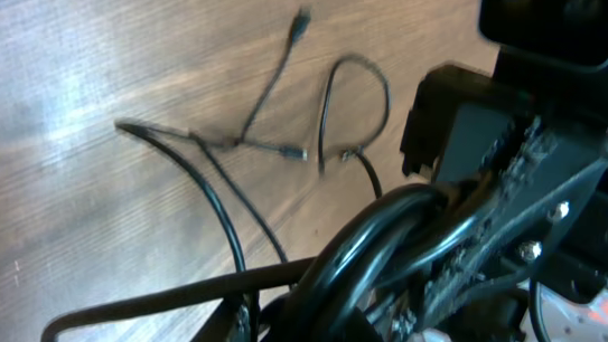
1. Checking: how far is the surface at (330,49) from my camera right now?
0.422 meters
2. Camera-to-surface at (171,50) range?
0.310 meters
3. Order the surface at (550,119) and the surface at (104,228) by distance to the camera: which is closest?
The surface at (550,119)
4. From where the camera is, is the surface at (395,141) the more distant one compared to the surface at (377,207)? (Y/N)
Y
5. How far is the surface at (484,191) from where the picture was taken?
0.106 meters
